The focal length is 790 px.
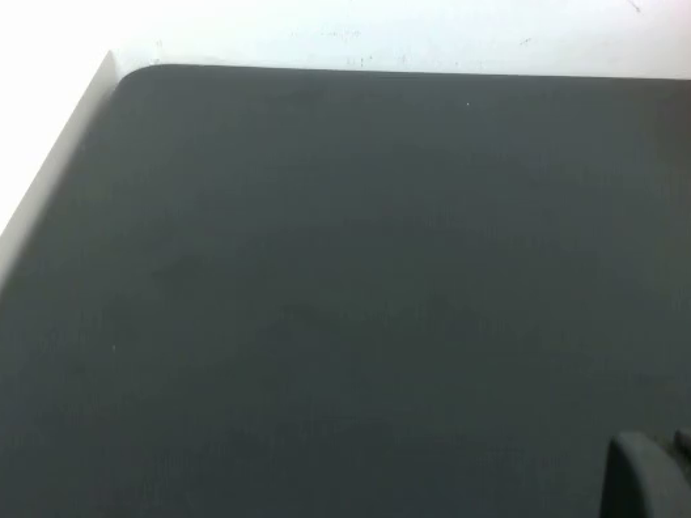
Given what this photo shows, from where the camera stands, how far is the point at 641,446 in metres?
0.102

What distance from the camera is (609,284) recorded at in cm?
41.2

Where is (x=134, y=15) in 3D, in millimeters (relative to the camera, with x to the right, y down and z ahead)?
(-152, -176, 584)

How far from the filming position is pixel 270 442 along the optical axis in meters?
0.334

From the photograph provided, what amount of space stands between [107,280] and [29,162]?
0.406 ft

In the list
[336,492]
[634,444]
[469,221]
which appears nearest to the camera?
[634,444]

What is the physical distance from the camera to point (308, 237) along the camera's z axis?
44.2 centimetres

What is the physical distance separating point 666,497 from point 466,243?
13.88 inches

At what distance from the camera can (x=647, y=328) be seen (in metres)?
0.387

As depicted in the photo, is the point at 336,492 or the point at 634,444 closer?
the point at 634,444

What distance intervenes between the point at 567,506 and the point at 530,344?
0.291 feet

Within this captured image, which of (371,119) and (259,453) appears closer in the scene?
(259,453)

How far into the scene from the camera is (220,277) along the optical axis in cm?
41.5

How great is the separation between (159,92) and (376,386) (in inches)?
12.30

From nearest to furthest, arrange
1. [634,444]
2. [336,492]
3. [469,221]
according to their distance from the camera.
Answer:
[634,444], [336,492], [469,221]

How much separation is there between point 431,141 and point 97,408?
0.911 feet

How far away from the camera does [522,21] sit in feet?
1.862

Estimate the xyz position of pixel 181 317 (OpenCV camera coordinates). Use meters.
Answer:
(-0.081, 0.029, 0.393)

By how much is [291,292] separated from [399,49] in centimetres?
25.6

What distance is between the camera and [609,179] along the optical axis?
0.486 metres

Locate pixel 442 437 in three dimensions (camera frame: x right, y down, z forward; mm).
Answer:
(42, 77, 336)

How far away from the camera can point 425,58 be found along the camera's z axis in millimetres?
588

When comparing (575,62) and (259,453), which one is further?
(575,62)
